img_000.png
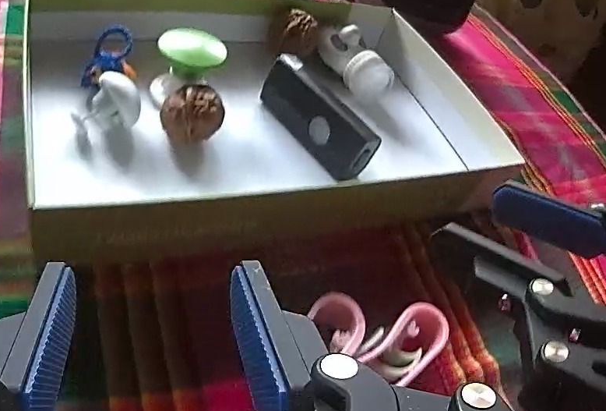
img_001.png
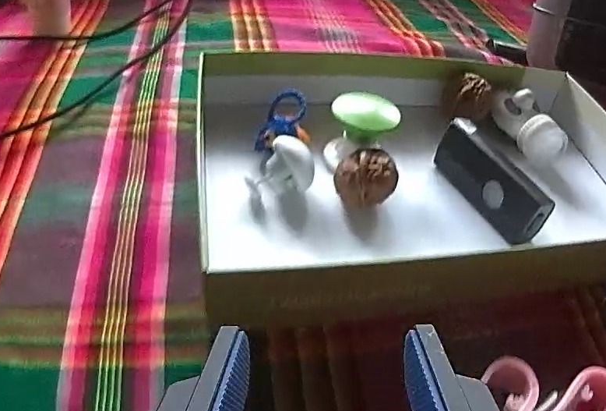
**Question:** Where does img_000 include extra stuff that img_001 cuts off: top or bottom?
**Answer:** bottom

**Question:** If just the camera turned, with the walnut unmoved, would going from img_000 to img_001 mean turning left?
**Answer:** yes

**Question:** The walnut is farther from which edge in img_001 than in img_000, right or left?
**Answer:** left

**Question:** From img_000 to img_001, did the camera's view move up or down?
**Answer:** up

